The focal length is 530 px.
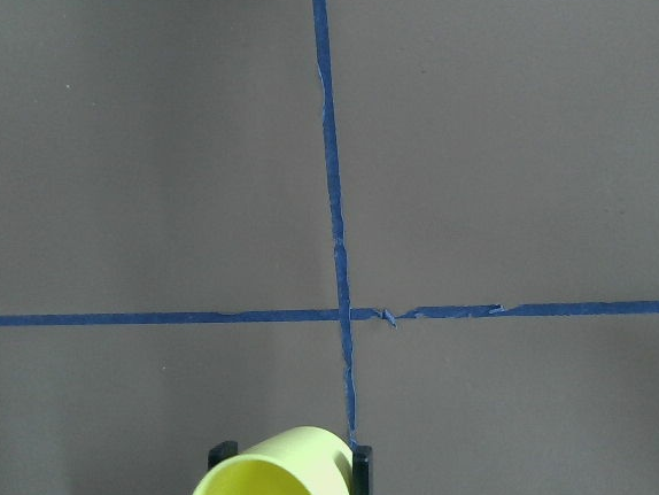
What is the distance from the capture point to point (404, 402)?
1.457 feet

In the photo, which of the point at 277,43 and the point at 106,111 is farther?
the point at 106,111

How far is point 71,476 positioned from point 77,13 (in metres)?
0.417

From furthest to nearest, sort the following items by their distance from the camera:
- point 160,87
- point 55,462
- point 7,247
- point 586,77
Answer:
point 55,462 > point 7,247 > point 160,87 > point 586,77

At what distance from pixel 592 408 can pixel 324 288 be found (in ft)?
0.772

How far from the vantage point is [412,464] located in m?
0.453

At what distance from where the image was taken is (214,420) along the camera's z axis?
47.6cm

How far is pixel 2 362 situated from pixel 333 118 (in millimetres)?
383

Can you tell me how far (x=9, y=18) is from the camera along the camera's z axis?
440 millimetres

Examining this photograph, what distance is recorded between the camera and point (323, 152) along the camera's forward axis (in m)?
0.418

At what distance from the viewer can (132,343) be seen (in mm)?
476

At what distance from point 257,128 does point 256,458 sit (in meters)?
0.272

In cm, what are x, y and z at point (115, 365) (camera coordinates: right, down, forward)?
(-19.3, 10.7, 48.3)

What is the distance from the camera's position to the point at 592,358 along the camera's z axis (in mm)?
412

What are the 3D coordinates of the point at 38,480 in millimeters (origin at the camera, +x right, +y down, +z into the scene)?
(-282, 226, 520)

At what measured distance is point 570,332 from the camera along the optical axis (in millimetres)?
411

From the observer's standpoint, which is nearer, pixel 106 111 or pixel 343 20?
pixel 343 20

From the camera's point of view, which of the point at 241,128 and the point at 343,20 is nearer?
the point at 343,20

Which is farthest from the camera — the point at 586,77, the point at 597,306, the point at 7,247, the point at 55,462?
the point at 55,462

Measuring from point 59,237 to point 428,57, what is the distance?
0.345 meters

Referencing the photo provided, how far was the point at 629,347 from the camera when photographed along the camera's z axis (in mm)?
406

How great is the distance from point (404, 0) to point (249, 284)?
0.252m

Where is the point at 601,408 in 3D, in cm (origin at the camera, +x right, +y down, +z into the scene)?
(21.6, 12.8, 41.8)
